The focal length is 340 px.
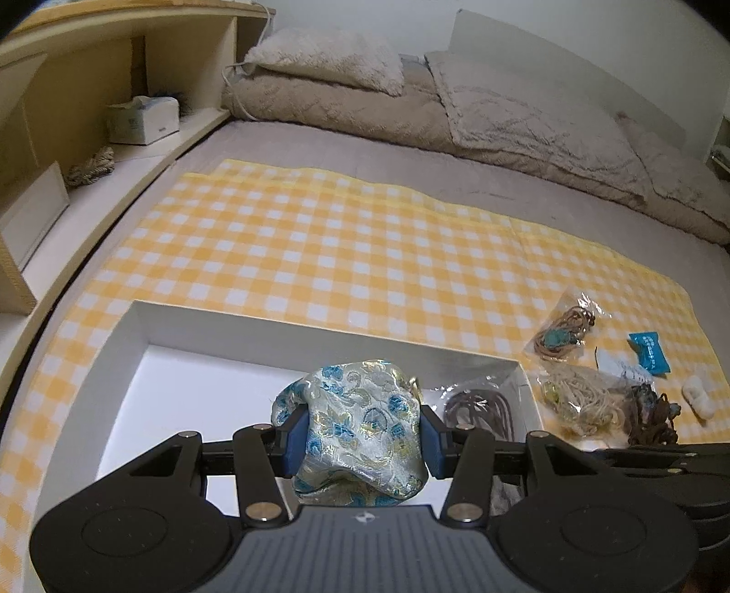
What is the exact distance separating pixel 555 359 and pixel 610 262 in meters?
0.335

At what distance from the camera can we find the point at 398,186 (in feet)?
1.676

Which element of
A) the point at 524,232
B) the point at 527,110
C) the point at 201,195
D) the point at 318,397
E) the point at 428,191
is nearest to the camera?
the point at 318,397

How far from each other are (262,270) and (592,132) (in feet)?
3.292

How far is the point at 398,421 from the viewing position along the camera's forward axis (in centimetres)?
13.7

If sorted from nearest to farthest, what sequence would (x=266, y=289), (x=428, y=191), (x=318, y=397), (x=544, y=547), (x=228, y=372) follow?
1. (x=544, y=547)
2. (x=318, y=397)
3. (x=228, y=372)
4. (x=266, y=289)
5. (x=428, y=191)

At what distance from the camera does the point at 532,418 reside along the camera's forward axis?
235 mm

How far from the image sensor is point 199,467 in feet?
0.272

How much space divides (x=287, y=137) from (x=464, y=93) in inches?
17.85

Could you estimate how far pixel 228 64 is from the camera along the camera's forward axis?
0.552 metres

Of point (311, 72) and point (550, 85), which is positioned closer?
point (311, 72)

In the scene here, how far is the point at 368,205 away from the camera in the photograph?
0.462 m

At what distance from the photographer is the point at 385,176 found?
0.548 m

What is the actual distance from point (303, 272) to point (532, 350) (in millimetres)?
262

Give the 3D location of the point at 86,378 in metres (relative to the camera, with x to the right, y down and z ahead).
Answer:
(-0.178, 0.028, 0.161)

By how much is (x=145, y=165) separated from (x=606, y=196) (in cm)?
110.5

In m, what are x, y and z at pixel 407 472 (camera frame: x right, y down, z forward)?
(0.016, 0.054, 0.124)

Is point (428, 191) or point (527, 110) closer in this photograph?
point (428, 191)

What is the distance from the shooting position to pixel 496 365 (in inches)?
10.33

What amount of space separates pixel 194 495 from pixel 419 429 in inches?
3.76

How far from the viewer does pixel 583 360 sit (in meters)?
0.345

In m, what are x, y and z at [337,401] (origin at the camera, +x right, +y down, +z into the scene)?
(-0.012, 0.028, 0.142)

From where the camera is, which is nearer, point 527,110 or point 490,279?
point 490,279
